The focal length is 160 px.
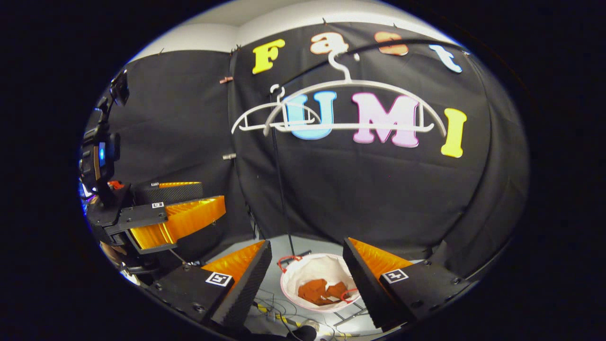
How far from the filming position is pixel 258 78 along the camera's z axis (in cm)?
77.0

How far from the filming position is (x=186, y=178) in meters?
0.752

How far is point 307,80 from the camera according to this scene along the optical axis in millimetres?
687

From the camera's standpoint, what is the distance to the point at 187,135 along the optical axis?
71.6 centimetres

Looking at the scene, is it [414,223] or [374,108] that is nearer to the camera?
[374,108]

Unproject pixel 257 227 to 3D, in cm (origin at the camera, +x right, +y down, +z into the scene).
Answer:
(-41.6, 53.1, 122.2)

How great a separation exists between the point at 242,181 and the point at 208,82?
0.910 m

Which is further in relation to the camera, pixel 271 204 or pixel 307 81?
pixel 271 204

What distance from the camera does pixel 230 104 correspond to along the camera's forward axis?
894 millimetres

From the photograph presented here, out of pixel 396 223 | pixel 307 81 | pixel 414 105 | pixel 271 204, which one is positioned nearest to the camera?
pixel 414 105

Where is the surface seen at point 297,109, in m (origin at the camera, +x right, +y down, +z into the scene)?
(-0.040, -0.412, 0.779)

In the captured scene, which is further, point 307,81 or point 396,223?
point 396,223

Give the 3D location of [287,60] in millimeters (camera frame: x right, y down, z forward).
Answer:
(-103, -779, 662)

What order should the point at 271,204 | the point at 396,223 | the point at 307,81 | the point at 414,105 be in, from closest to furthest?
the point at 414,105
the point at 307,81
the point at 396,223
the point at 271,204

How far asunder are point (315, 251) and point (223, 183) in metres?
0.929

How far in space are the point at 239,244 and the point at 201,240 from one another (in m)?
0.374

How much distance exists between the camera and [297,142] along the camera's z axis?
2.815 feet

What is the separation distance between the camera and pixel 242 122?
3.125ft

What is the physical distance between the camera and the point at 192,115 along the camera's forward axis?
0.711 metres

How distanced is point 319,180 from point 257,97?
73.1 centimetres

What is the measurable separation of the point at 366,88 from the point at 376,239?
1.083m

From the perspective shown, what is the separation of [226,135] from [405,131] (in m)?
1.113

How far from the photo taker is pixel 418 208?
2.263ft
